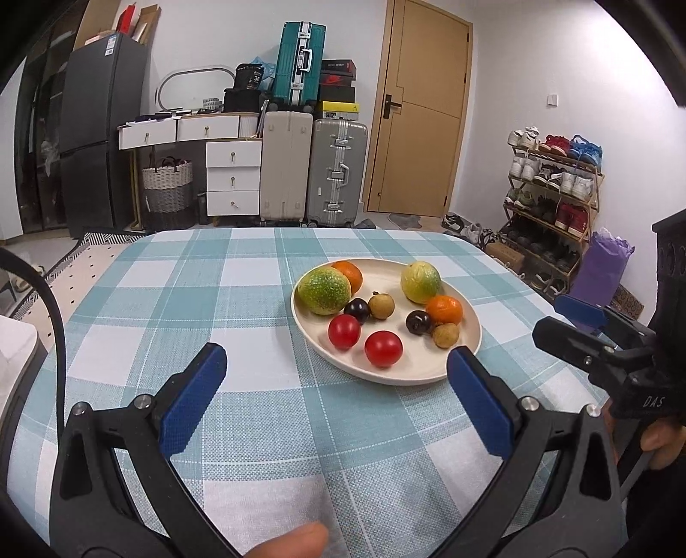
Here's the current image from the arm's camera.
In this image, the depth of pixel (231,446) is roughly 0.16 m.
The image puts pixel (376,471) at a depth of 0.16 m.
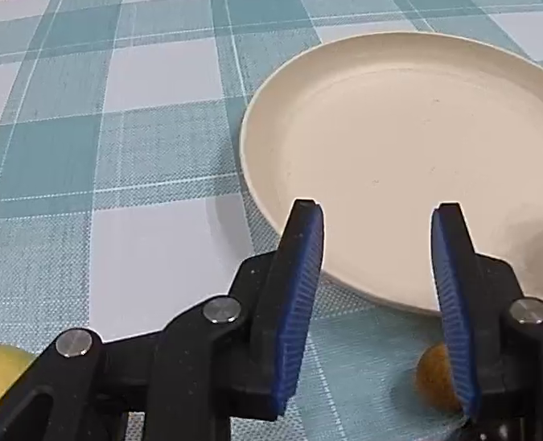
In this image, the depth of pixel (364,278) is roughly 0.24 m.
The image puts pixel (265,226) at a depth of 0.28 m.
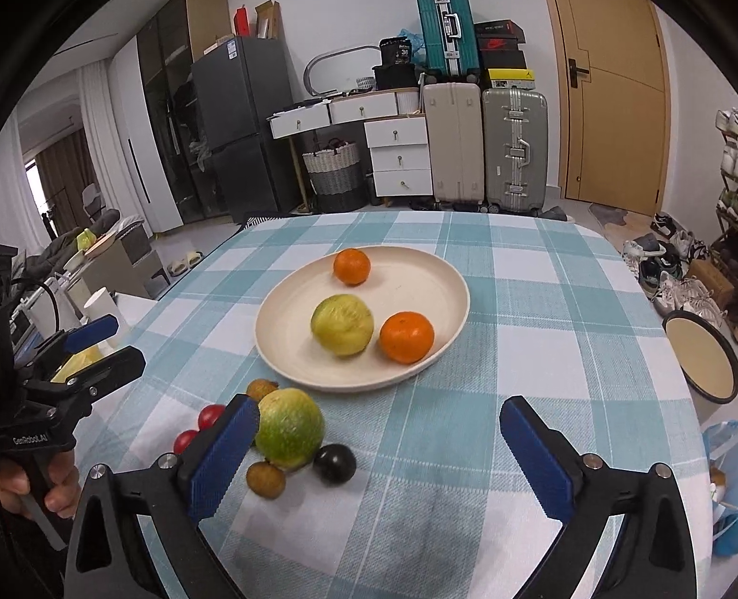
In this image, the depth of pixel (478,284) is roughly 0.32 m.
The image puts pixel (557,524) at a depth of 0.11 m.
